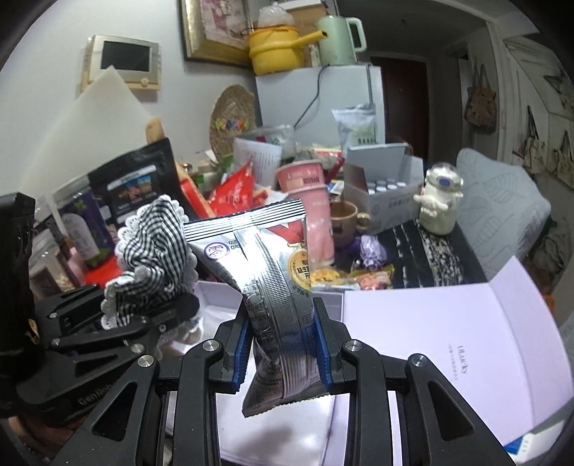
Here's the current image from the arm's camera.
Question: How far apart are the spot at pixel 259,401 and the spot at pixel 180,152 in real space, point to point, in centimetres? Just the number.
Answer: 65.5

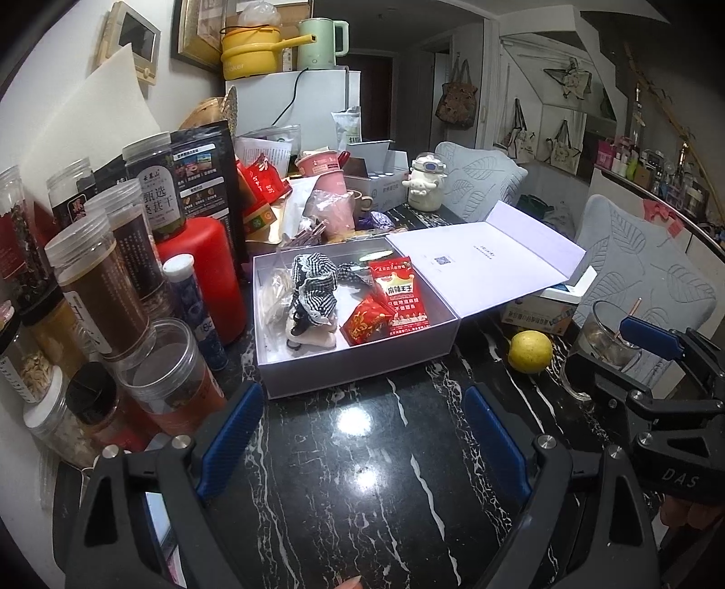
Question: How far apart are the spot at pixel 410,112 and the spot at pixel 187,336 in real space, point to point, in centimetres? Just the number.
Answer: 373.0

